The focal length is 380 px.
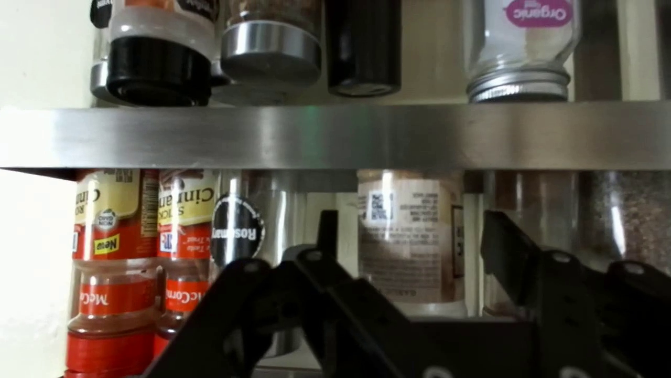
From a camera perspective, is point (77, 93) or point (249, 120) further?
point (77, 93)

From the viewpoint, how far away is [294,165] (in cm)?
14.5

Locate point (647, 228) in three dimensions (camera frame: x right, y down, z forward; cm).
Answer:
(13.5, 1.6, 16.9)

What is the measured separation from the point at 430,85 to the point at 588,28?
99 mm

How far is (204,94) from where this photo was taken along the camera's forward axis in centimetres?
18.0

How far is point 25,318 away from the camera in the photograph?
221mm

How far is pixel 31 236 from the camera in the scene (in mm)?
227

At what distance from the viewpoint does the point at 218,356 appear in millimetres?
82

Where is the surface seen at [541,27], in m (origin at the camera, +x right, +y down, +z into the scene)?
(0.084, -0.068, 0.159)

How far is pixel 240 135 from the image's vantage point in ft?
0.487

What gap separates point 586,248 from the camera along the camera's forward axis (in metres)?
0.183

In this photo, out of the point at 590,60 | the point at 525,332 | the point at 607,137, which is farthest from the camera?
the point at 590,60

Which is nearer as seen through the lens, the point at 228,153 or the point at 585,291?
the point at 585,291

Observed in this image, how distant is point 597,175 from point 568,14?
0.239 feet

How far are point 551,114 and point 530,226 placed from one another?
0.060m

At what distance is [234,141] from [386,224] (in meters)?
0.067

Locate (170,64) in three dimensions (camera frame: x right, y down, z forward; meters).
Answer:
(-0.072, -0.054, 0.165)

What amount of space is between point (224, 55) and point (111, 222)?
10.0 centimetres

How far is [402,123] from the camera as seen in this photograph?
5.61 inches

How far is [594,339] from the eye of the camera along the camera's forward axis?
8.0cm

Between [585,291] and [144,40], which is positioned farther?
[144,40]

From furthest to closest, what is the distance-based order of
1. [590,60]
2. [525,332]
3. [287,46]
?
[590,60] → [287,46] → [525,332]

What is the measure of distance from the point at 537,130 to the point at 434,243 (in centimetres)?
5.4
